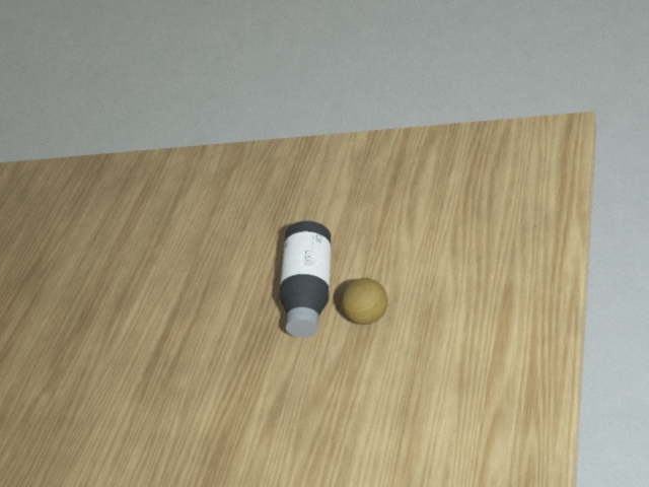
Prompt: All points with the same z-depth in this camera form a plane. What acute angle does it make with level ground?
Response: ~45°

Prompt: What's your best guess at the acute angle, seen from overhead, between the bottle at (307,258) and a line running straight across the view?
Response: ~88°

